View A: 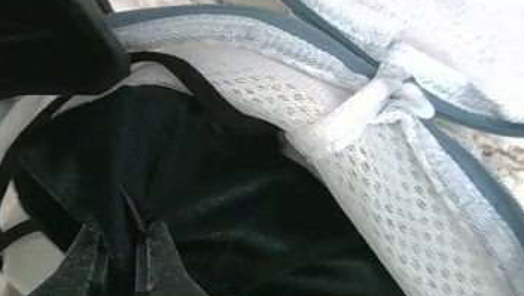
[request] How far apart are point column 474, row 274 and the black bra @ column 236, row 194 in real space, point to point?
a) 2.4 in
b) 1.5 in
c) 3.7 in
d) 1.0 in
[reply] a)
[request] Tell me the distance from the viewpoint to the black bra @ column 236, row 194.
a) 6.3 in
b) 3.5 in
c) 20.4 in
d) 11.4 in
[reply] a)
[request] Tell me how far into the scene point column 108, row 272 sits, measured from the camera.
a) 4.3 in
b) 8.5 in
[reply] a)
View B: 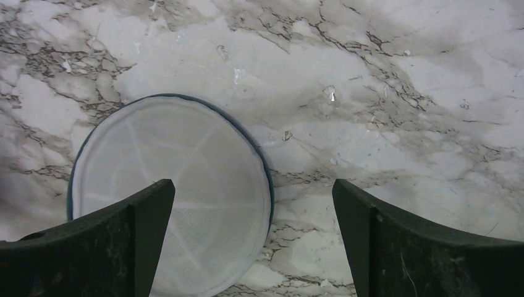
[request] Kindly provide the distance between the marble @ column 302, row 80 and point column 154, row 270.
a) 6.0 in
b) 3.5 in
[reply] a)
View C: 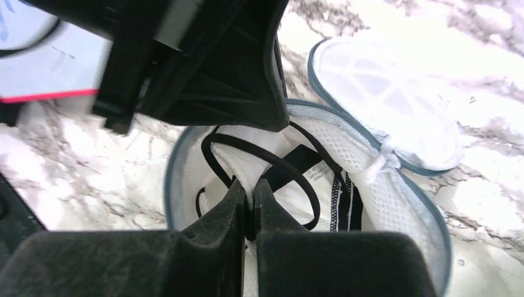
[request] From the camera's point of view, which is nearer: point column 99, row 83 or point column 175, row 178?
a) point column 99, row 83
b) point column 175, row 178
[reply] a)
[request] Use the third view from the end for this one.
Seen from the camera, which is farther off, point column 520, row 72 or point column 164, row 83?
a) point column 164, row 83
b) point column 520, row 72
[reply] b)
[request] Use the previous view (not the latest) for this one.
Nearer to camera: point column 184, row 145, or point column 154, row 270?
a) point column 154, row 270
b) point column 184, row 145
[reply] a)
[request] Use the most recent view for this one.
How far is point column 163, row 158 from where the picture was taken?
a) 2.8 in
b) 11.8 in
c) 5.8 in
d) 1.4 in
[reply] b)
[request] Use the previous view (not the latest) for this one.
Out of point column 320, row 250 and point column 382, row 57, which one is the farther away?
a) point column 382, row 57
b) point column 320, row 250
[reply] b)
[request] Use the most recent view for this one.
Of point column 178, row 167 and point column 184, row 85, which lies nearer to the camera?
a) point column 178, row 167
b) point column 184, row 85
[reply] b)
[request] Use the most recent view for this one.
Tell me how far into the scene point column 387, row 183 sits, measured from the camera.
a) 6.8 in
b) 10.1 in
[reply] a)
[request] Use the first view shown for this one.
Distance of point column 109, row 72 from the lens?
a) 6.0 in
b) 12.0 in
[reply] a)
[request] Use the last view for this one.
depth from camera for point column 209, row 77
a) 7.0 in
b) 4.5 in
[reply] b)
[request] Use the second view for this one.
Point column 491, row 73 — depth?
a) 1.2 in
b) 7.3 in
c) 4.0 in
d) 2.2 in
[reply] b)
